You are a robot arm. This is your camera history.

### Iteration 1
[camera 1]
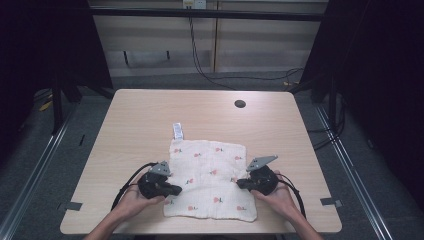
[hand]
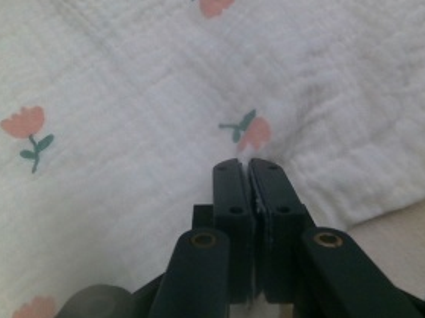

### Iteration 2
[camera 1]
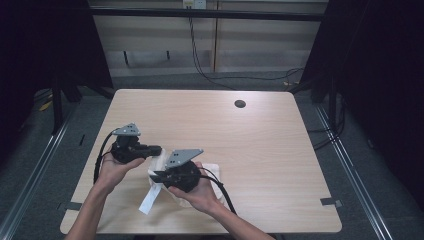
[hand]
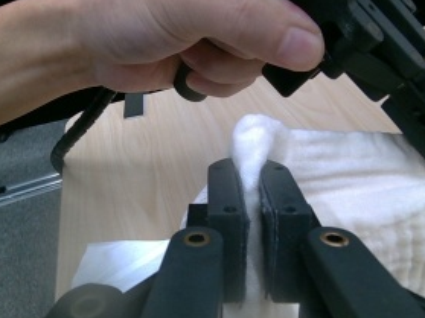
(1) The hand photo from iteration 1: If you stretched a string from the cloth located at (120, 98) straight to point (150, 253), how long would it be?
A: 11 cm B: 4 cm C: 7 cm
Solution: C
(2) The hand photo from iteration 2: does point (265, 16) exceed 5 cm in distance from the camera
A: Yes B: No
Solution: A
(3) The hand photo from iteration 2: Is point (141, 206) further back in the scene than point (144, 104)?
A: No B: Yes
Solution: A
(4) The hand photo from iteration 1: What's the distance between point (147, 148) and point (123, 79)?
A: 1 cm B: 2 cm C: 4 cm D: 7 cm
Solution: C
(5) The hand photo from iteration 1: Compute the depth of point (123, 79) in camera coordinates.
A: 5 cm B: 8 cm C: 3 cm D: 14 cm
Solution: D
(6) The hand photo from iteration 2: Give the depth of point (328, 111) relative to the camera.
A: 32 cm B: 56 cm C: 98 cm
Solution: A
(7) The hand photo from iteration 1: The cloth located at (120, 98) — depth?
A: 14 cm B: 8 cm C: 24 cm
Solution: A
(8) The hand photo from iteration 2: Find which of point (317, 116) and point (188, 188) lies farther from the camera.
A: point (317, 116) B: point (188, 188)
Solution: A
